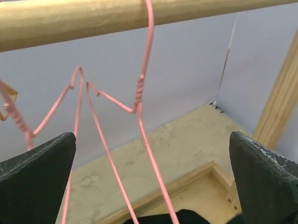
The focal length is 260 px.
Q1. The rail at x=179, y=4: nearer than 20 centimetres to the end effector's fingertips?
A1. Yes.

